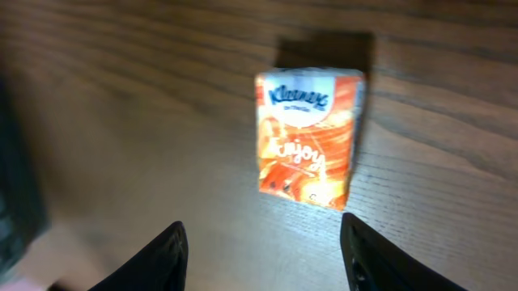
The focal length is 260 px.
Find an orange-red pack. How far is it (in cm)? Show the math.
Position in the image: (310, 97)
Edges: (302, 201), (310, 67)
Apparent size = √((310 - 302)² + (201 - 67)²) = 134 px
Real size ≈ 7.1 cm
Depth = focal length · real size / apparent size = 260 · 7.1 / 134 = 13.8 cm
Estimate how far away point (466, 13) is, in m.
0.114
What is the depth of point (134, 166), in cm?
24.6
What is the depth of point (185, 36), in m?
0.172
